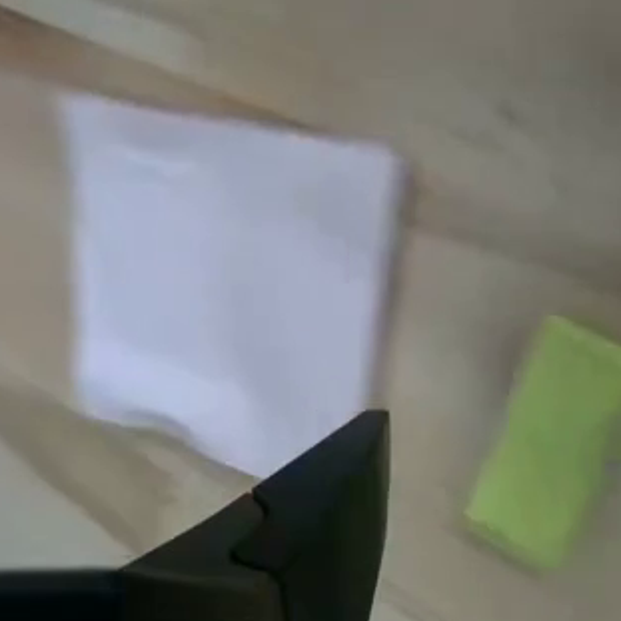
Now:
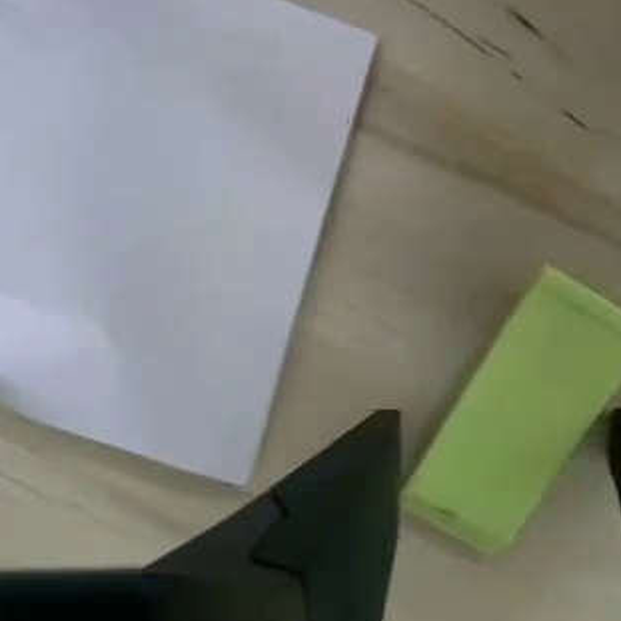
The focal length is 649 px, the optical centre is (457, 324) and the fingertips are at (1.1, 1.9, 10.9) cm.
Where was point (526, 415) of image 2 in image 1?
[553, 444]
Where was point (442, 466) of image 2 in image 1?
[490, 492]
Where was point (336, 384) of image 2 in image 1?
[411, 425]
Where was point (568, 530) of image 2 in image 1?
[611, 544]
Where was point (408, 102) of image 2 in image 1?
[442, 199]
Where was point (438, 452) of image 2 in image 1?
[485, 480]
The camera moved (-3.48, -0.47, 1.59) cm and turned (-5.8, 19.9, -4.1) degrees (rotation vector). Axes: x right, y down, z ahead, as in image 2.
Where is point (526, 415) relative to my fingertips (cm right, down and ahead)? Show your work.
Match in image 1: (553, 444)
Lens distortion: small
Without the rotation = (553, 444) rotated by (5.8, -19.9, 4.1) degrees = (319, 376)
Disparity in x = 319 - 526 = -207 px
Pixels from centre = 319 - 457 = -138 px
Depth = (focal length * move right - pixels from centre * move ahead) / disparity = (649 * (-3.48) - (-138) * 1.59) / (-207) = (-2258.52 - (-219.42)) / (-207) = -2039.1 / (-207) = 9.9 cm
Right of the camera = (x - centre x) * depth / focal length = (526 - 457) * 9.9 / 649 = 1.1 cm
Down from the camera = (y - centre y) * depth / focal length = (415 - 324) * 9.9 / 649 = 1.4 cm
From the fingertips = (right, down, depth) - fingertips = (1.1, 1.4, 9.9) - (1.1, 1.9, 10.9) = (0.0, -0.5, -1.0) cm
Is that point where the fingertips would close? yes
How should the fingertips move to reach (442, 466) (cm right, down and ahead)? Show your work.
Match in image 1: (490, 492)
Lens distortion: small
Without the rotation = (490, 492) rotated by (5.8, -19.9, 4.1) degrees = (250, 423)
Disparity in x = 250 - 442 = -192 px
Pixels from centre = 250 - 457 = -207 px
Depth = (focal length * move right - pixels from centre * move ahead) / disparity = (649 * (-3.48) - (-207) * 1.59) / (-192) = (-2258.52 - (-329.13)) / (-192) = -1929.39 / (-192) = 10.0 cm
Right of the camera = (x - centre x) * depth / focal length = (442 - 457) * 10.0 / 649 = -0.2 cm
Down from the camera = (y - centre y) * depth / focal length = (466 - 324) * 10.0 / 649 = 2.2 cm
From the fingertips = (right, down, depth) - fingertips = (-0.2, 2.2, 10.0) - (1.1, 1.9, 10.9) = (-1.3, 0.3, -0.9) cm
Is that point where the fingertips would close? yes
